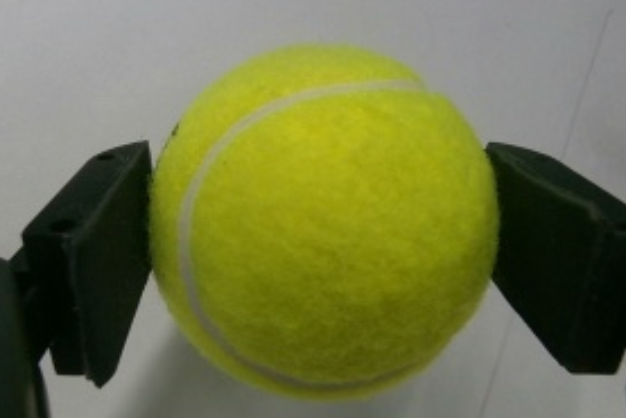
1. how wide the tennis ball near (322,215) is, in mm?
That'd be about 64 mm.
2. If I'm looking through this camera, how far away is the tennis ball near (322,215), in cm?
Its depth is about 7.7 cm.
